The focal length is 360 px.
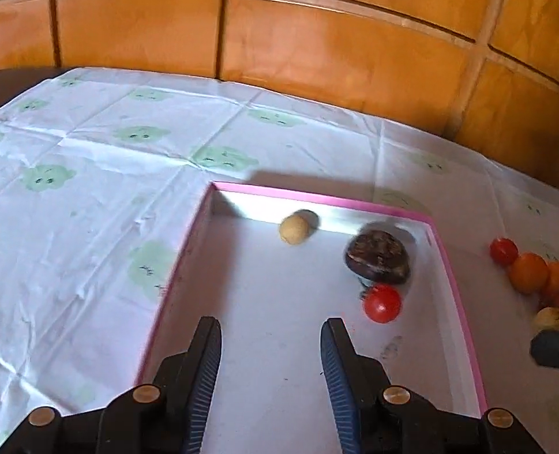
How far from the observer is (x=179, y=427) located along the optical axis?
6.7 centimetres

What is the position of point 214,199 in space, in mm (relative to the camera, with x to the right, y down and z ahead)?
(-51, -22, 278)

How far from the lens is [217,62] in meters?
0.522

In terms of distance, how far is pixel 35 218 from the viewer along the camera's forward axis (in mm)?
258

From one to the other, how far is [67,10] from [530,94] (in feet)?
2.692

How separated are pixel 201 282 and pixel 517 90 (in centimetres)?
51.2

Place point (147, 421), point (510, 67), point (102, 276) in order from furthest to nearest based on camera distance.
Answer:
1. point (510, 67)
2. point (102, 276)
3. point (147, 421)

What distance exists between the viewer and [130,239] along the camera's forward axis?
10.15 inches

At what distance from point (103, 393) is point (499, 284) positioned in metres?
0.325

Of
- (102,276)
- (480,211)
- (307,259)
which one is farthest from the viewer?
(480,211)

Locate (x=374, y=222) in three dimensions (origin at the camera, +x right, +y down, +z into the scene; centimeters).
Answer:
(7.8, -0.4, 28.4)

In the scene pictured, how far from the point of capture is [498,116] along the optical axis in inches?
17.83

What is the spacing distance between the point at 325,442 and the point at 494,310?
188 mm

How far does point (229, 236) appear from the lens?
26.9 centimetres

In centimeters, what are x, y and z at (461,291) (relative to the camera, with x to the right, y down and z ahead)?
(15.3, 5.3, 26.6)

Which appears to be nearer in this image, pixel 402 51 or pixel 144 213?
pixel 144 213

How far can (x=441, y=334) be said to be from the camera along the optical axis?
0.225 m

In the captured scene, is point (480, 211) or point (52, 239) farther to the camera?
point (480, 211)

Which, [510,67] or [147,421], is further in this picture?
[510,67]

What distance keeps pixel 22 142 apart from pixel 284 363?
394 mm

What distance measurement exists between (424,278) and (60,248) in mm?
288

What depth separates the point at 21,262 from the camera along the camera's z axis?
0.728 ft

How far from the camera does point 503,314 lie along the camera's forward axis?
9.98 inches
